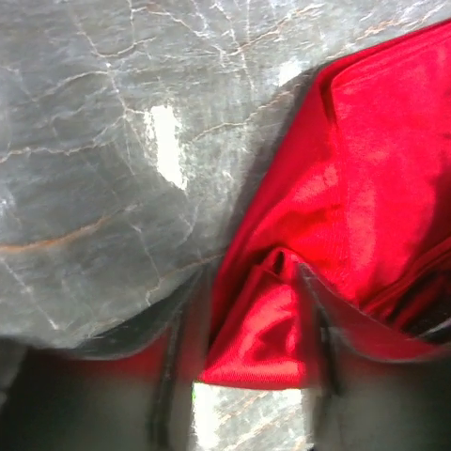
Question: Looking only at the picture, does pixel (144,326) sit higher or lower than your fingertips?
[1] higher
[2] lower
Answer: 2

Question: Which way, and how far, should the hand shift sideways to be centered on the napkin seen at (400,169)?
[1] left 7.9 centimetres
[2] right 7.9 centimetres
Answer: 2

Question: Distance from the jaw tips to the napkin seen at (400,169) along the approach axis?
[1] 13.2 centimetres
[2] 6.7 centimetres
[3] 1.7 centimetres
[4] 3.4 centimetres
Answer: 2

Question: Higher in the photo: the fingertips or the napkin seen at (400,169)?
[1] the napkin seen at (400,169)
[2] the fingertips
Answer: 1

